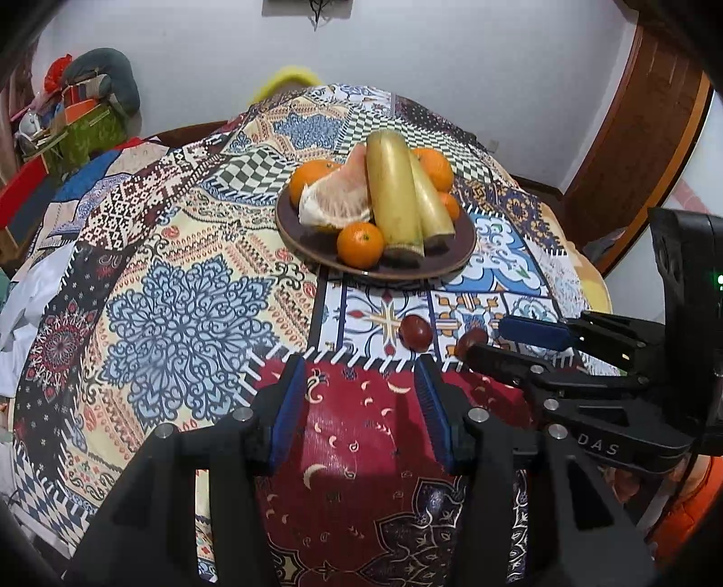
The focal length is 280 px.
<question>Nearer to camera: point (259, 207), or point (424, 83)?</question>
<answer>point (259, 207)</answer>
<question>Find the distance between point (329, 173) and the camera. Give it in inches. Roughly is fine.</question>
<answer>9</answer>
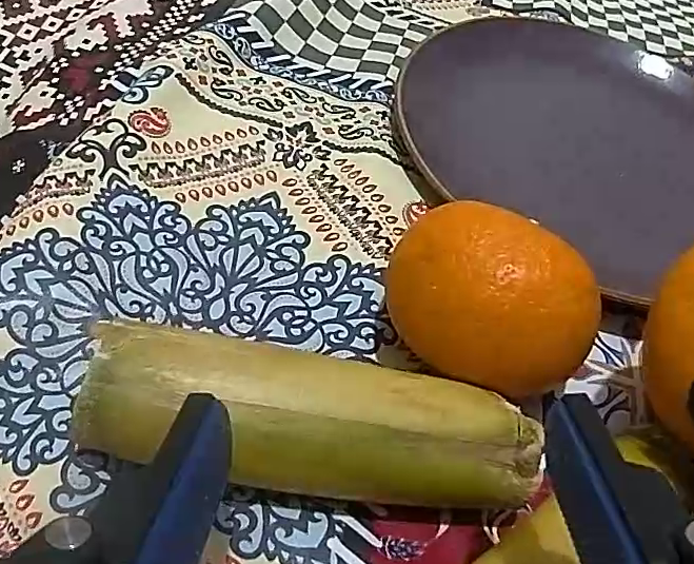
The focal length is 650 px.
<question>Nearer to camera: point (387, 202), or point (444, 446)?</question>
<answer>point (444, 446)</answer>
<question>Find the distance between point (38, 84) and the camera. Give it in inches. Roughly is fine.</question>
<answer>10</answer>
